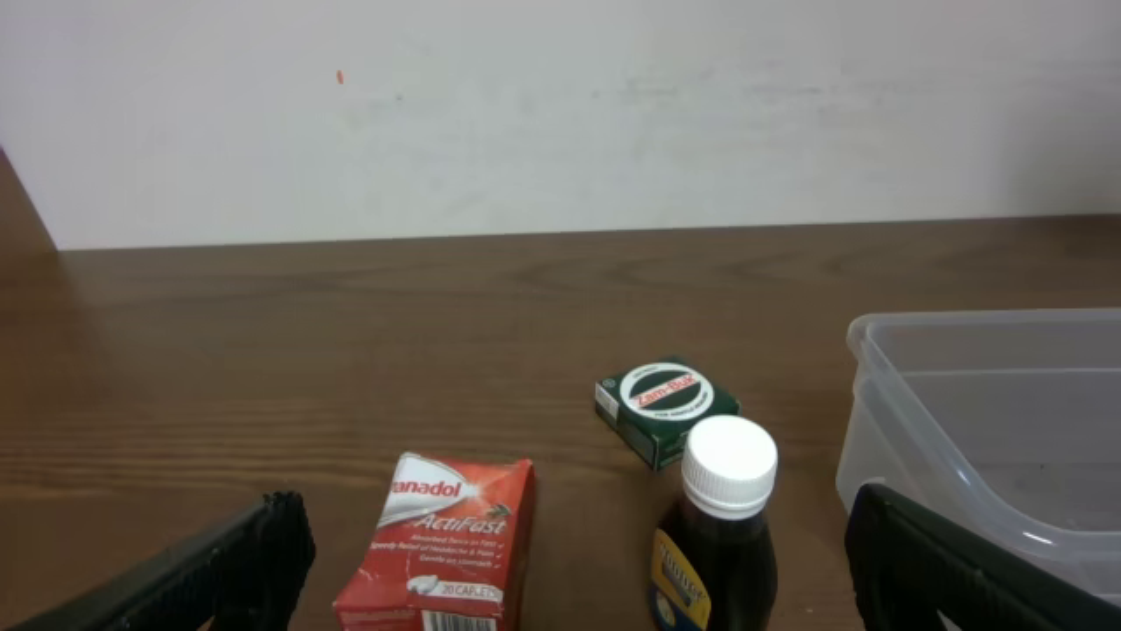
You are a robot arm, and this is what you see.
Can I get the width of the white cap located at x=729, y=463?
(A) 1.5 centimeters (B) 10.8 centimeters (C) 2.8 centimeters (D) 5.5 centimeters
C
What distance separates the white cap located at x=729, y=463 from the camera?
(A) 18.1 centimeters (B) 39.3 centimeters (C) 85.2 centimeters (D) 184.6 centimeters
A
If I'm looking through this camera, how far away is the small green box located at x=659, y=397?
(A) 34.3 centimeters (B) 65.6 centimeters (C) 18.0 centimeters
A
